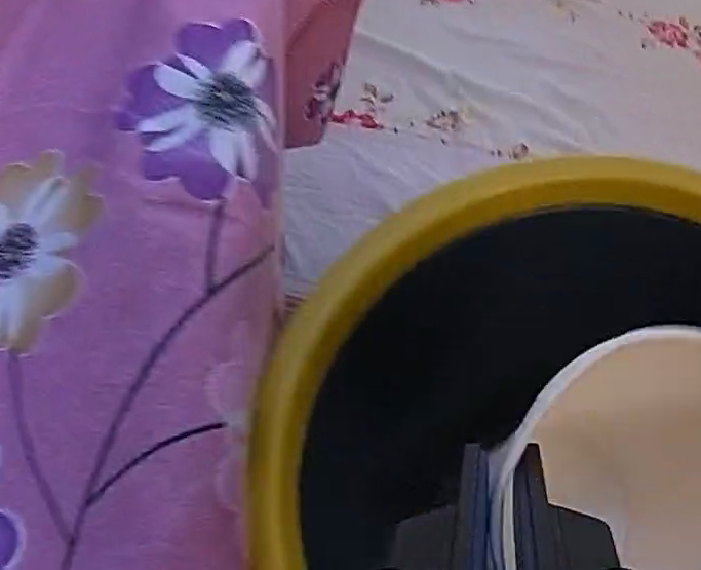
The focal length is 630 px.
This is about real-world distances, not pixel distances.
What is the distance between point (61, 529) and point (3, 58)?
0.192 meters

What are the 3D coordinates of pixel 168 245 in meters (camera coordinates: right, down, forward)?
(-0.050, -0.011, 0.168)

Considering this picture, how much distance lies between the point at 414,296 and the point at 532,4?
0.924m

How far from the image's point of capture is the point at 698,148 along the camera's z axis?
77.5 cm

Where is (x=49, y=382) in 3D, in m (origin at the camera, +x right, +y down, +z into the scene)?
(-0.082, 0.024, 0.154)

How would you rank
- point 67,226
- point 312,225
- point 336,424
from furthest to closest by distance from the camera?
point 312,225
point 336,424
point 67,226

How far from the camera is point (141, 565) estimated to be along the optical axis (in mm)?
130

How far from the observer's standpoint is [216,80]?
0.196 m

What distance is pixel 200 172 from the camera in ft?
0.592

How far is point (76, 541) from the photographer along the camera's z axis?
13.4cm

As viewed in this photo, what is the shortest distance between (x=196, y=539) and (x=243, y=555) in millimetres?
19

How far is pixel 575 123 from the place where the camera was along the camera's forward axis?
2.686 ft

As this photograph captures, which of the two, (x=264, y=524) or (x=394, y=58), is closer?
(x=264, y=524)

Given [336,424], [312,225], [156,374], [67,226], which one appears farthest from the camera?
[312,225]

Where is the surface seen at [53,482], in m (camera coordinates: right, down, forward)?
(-0.077, 0.047, 0.142)

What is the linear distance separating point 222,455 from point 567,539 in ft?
0.296

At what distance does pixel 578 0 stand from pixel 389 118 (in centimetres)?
43.1

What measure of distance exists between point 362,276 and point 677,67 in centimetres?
89.1

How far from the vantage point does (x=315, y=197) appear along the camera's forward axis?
80.8 centimetres

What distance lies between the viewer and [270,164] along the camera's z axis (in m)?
0.201

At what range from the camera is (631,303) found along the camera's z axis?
0.230 metres

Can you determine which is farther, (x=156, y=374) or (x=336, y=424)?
(x=336, y=424)

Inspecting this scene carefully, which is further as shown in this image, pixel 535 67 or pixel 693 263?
pixel 535 67
